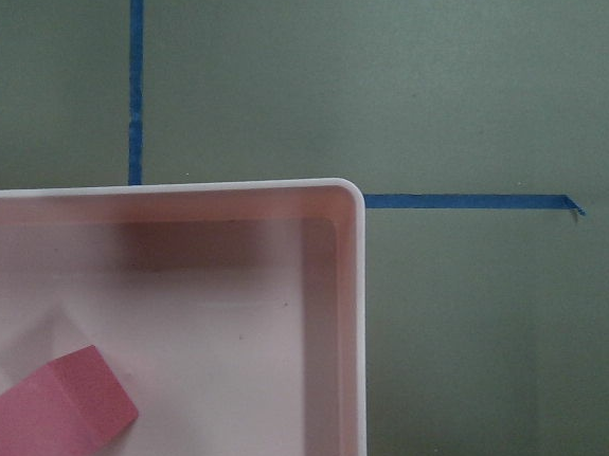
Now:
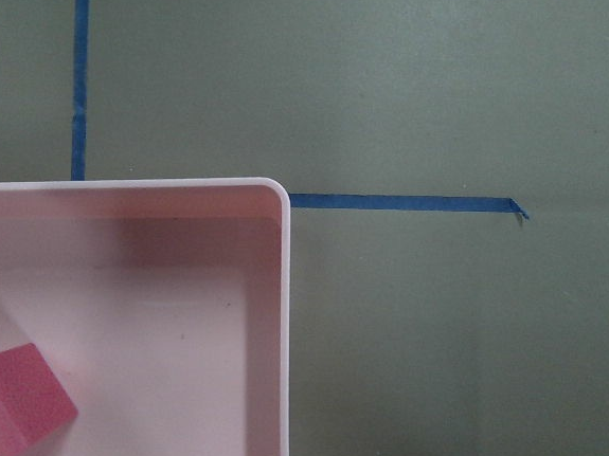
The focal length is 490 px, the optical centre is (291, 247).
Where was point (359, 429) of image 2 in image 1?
[418, 426]
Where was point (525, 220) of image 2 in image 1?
[581, 216]
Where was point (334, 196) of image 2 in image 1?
[388, 196]
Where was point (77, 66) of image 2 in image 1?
[133, 72]
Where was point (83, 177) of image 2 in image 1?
[140, 182]
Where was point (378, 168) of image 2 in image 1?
[432, 168]
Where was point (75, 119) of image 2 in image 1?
[132, 125]
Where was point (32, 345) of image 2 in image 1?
[93, 347]
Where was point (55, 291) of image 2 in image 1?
[115, 294]
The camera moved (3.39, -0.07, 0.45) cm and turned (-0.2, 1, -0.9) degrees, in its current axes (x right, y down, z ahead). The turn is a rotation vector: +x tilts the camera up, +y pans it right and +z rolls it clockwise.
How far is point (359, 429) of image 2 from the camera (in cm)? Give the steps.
Match in image 1: (418, 426)
Lens distortion: small
With the camera's turn undone = (418, 426) rotated by (0.2, -1, 0.9) degrees = (406, 425)
Disparity in x = 406 - 359 = 47 px
Pixels from centre = 406 - 291 = 115 px
Depth = (focal length * move right - pixels from centre * move ahead) / disparity = (490 * 3.39 - 115 * 0.45) / 47 = (1661.1 - 51.75) / 47 = 1609.35 / 47 = 34.2 cm
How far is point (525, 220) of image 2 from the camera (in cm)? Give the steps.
Match in image 1: (581, 216)
Lens distortion: small
With the camera's turn undone = (581, 216) rotated by (0.2, -1, 0.9) degrees = (570, 219)
Disparity in x = 570 - 525 = 45 px
Pixels from centre = 570 - 291 = 279 px
Depth = (focal length * move right - pixels from centre * move ahead) / disparity = (490 * 3.39 - 279 * 0.45) / 45 = (1661.1 - 125.55) / 45 = 1535.55 / 45 = 34.1 cm
